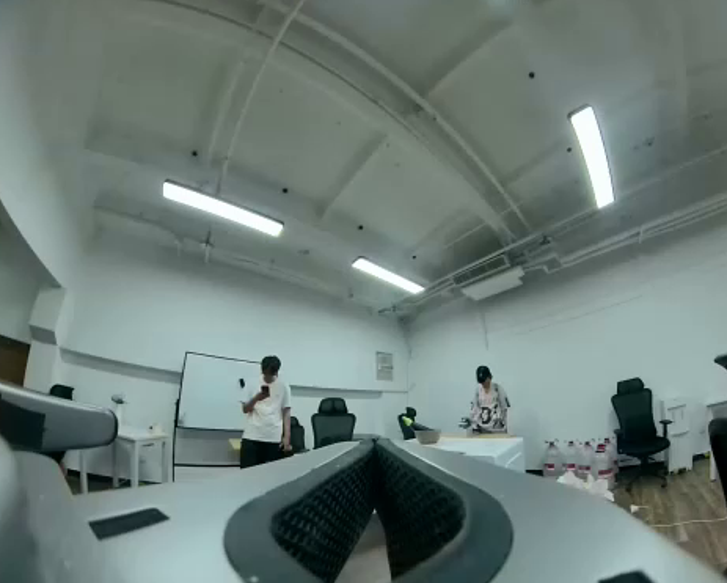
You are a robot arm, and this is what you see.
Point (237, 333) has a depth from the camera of 3.17m.
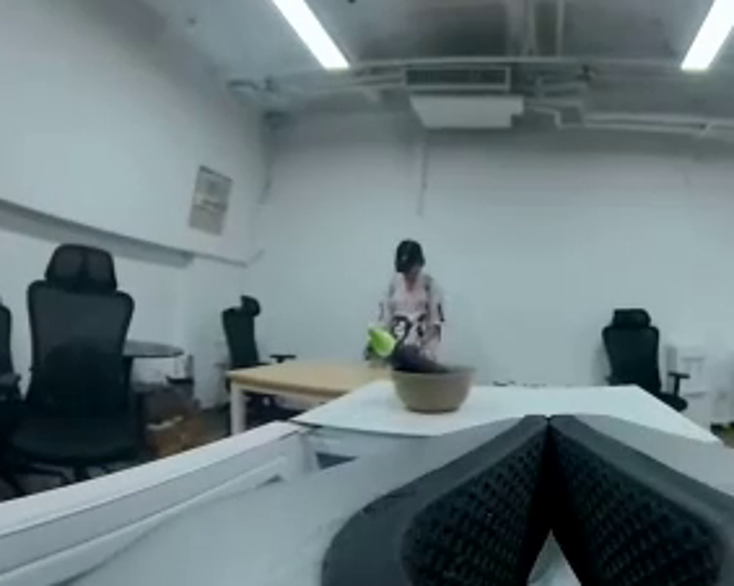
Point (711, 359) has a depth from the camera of 2.53m.
